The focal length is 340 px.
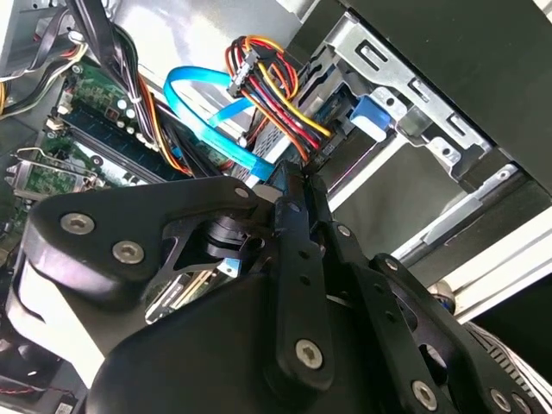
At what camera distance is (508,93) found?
12.1cm

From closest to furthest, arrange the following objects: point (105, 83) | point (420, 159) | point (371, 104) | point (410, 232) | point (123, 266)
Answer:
point (123, 266), point (371, 104), point (410, 232), point (420, 159), point (105, 83)

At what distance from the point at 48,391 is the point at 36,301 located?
12.63 inches

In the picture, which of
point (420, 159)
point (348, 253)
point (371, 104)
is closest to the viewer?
point (348, 253)

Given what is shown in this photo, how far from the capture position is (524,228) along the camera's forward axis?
36.5 cm

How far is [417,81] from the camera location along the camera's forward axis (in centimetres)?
12.5

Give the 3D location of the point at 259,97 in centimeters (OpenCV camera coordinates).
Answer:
(-0.7, -4.7, 14.9)

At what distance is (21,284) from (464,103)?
144 mm

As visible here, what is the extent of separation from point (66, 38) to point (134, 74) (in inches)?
2.54

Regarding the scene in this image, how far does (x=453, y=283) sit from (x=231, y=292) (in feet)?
1.369

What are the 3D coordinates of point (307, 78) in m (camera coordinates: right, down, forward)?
(0.019, -0.074, 0.200)

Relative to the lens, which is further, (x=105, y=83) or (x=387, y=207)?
(x=105, y=83)

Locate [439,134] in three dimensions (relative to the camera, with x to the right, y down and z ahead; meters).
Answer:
(0.072, -0.031, 0.148)

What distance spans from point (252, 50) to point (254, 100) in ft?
0.067

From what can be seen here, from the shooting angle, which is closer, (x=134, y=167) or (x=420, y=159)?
(x=420, y=159)

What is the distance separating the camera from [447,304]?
40.3 centimetres

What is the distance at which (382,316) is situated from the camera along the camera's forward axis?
8.2cm

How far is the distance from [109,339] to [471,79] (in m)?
0.134

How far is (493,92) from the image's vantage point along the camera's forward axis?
4.78 inches

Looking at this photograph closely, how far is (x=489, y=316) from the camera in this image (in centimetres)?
70.7

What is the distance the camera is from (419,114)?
152mm

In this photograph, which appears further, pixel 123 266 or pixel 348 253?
pixel 348 253

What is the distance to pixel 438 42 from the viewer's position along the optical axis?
113 millimetres
